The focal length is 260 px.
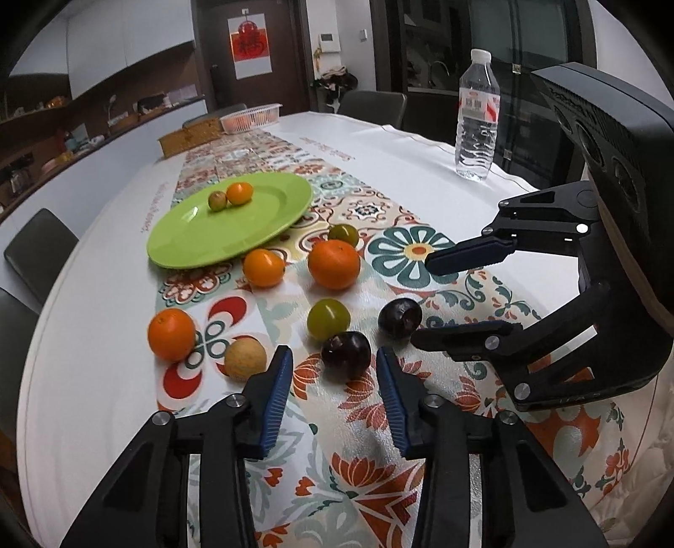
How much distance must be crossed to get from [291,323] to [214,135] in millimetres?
969

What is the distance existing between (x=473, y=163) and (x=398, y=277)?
276 millimetres

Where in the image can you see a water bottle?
(476,122)

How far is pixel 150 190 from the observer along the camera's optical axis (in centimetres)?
49.4

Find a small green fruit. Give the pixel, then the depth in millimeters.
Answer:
(217,201), 299 millimeters

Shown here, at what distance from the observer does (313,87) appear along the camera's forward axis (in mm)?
1771

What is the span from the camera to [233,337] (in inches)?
6.97

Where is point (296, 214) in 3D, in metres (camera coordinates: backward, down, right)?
(-0.249, -0.072, -0.038)

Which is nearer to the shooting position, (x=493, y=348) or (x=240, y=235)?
(x=493, y=348)

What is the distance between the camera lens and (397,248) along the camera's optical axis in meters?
0.231

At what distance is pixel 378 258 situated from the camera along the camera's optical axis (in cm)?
22.2

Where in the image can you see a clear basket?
(251, 118)

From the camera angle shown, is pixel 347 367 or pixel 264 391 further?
pixel 347 367

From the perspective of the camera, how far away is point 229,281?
0.718 ft

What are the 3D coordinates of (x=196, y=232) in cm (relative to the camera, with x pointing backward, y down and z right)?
(-28.1, -6.6, -16.9)

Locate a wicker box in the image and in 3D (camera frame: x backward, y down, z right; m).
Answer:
(189,137), at (-0.758, -0.570, -0.555)

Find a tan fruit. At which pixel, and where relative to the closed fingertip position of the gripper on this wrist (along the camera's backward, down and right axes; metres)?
[244, 358], offset (-0.011, 0.007, -0.052)

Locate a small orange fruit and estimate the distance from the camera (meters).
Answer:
(240, 193), 0.303 meters

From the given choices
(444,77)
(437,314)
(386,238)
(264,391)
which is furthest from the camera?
(444,77)

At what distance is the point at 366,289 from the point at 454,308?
6.9cm

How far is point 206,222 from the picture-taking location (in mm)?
297

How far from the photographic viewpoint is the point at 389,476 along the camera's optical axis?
0.344 ft

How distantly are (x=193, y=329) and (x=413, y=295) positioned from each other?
16.6 centimetres
